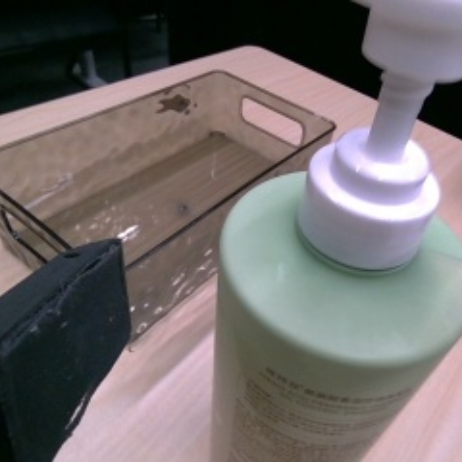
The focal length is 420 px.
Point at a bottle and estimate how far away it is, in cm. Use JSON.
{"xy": [347, 276], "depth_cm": 11.2}
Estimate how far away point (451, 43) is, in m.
0.075
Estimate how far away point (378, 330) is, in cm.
10.4
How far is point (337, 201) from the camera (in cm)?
9.9
